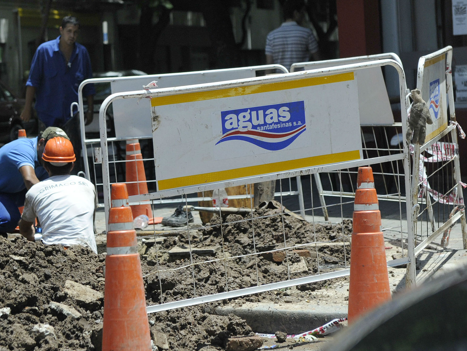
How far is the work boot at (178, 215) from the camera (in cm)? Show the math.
Edge pixels: (163, 224), (191, 211)
True span ~ 33.1 cm
Apparent span = sqrt((191 - 163)**2 + (224 - 211)**2) = 31 px
Focal length ~ 1260 px
Distance from the camera = focal length * true span / apparent span = 1260 * 33.1 / 31 = 1345.4 cm
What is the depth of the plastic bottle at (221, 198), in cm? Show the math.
Edge pixels: (220, 188), (220, 207)
True span ~ 19.0 cm
Apparent span = 207 - 188 = 19 px
Distance from the camera = focal length * true span / apparent span = 1260 * 19.0 / 19 = 1260.0 cm
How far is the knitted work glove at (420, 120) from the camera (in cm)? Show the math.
Edge pixels: (419, 89), (415, 143)
True span ~ 35.6 cm
Apparent span = sqrt((419 - 415)**2 + (143 - 89)**2) = 54 px
Distance from the camera = focal length * true span / apparent span = 1260 * 35.6 / 54 = 830.7 cm
